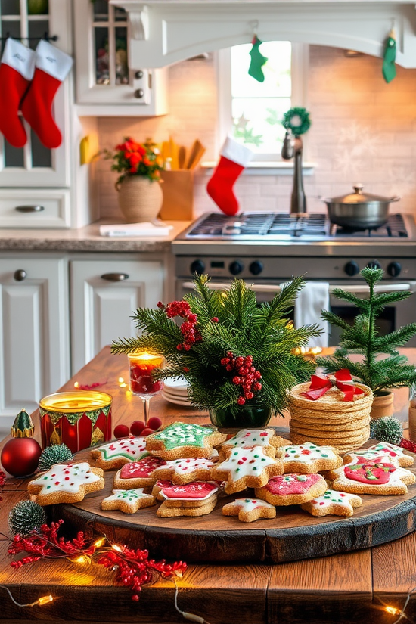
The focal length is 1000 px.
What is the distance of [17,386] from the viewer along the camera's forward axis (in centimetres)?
425

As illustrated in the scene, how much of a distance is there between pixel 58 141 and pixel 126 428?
2.52m

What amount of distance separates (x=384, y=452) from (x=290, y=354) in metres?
0.24

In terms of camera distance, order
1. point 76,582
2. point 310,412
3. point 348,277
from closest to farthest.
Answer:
1. point 76,582
2. point 310,412
3. point 348,277

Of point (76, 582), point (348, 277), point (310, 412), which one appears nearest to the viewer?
point (76, 582)

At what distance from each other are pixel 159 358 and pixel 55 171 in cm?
234

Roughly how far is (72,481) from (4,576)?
21cm

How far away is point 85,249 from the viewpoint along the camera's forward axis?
13.3 feet

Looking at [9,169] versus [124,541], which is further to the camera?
[9,169]

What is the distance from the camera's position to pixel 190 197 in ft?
14.7

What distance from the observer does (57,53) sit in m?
4.13

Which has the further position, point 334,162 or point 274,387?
point 334,162

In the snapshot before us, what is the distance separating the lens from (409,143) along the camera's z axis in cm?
443

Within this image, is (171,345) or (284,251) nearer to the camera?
(171,345)

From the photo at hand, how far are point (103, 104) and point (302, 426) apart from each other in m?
2.78

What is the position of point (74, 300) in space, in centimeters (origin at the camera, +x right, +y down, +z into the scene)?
(-54, -5, 412)

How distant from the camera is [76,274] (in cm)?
409

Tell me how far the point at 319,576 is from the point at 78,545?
34 cm

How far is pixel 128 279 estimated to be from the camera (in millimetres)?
4063

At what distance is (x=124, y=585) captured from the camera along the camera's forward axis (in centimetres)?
135

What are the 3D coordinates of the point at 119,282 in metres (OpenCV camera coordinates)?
(-0.36, -0.12, 4.07)

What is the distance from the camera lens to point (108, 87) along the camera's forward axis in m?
4.20

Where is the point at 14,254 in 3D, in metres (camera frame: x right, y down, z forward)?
(-0.79, -0.24, 4.14)
